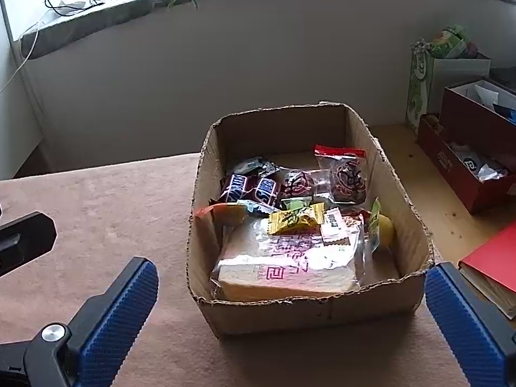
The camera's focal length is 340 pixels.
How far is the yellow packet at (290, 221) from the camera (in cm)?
28.0
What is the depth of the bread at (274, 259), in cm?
26.3
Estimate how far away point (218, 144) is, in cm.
39.6
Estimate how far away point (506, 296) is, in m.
0.450
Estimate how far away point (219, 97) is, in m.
0.857
